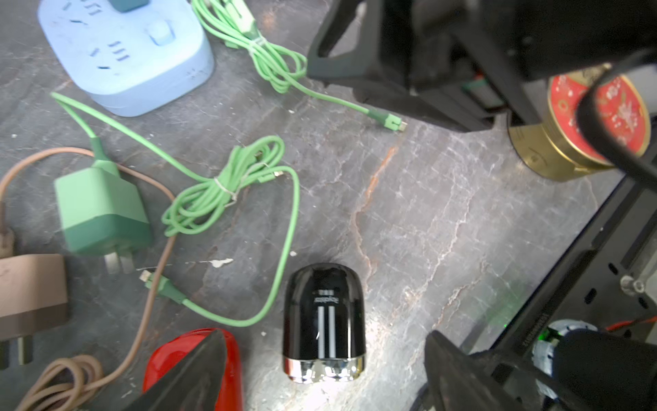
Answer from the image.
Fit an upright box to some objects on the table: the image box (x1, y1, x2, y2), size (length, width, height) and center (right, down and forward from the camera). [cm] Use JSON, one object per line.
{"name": "green charger", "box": [54, 138, 153, 256], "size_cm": [8.1, 2.9, 4.2], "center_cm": [-15.0, -0.8, 15.6]}
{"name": "green cable", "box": [51, 92, 300, 327], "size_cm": [17.2, 13.2, 3.6], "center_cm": [-11.0, 0.6, 16.1]}

